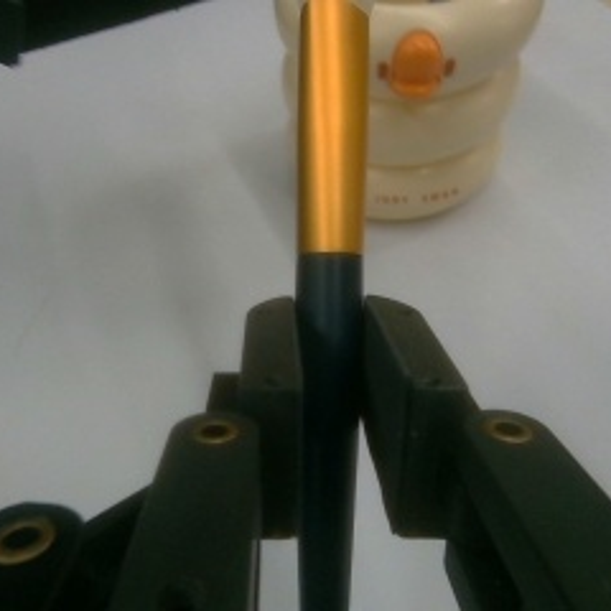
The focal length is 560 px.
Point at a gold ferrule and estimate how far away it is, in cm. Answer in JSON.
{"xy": [332, 133], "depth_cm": 8.5}
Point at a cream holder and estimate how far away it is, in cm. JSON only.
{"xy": [446, 44], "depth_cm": 18.5}
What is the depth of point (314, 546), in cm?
8.6
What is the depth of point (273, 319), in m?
0.09
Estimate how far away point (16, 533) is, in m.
0.06
